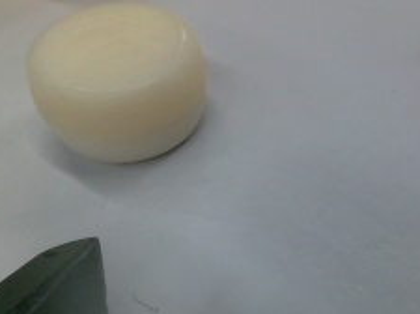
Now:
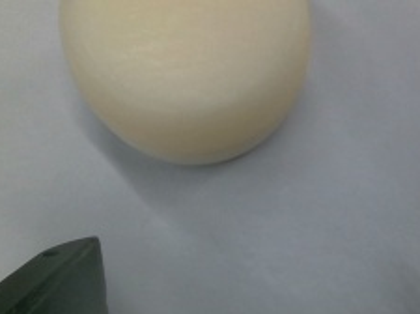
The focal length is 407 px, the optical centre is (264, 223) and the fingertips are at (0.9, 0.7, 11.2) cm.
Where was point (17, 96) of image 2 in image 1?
out of view
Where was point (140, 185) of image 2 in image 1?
[95, 185]
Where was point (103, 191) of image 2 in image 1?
[66, 195]
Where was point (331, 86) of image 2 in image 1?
[231, 101]
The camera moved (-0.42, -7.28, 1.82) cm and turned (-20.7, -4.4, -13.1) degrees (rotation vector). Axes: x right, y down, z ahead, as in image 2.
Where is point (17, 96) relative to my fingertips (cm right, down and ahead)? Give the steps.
In image 1: out of view, so can't triangulate
Estimated depth ≈ 13.5 cm
Right of the camera = (x − centre x) × depth / focal length = (17 − 264) × 13.5 / 407 = -8.2 cm
Down from the camera = (y − centre y) × depth / focal length = (96 − 223) × 13.5 / 407 = -4.2 cm
From the fingertips = (right, down, depth) − fingertips = (-8.2, -4.2, 13.5) − (0.9, 0.7, 11.2) = (-9.1, -4.9, 2.3) cm
Is that point where the fingertips would close? no
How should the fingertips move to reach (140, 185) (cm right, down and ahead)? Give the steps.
In image 1: (95, 185)
Lens distortion: small
Without the rotation = (95, 185) rotated by (20.7, 4.4, 13.1) degrees = (144, -10)
Disparity in y = -10 − 185 = -195 px
Pixels from centre = -10 − 223 = -233 px
Depth = (focal length × move down − pixels from centre × move ahead) / disparity = (407 × (-7.28) − (-233) × 1.82) / (-195) = (-2962.96 − (-424.06)) / (-195) = -2538.9 / (-195) = 13.0 cm
Right of the camera = (x − centre x) × depth / focal length = (140 − 264) × 13.0 / 407 = -4.0 cm
Down from the camera = (y − centre y) × depth / focal length = (185 − 223) × 13.0 / 407 = -1.2 cm
From the fingertips = (right, down, depth) − fingertips = (-4.0, -1.2, 13.0) − (0.9, 0.7, 11.2) = (-4.9, -1.9, 1.8) cm
Is that point where the fingertips would close? no
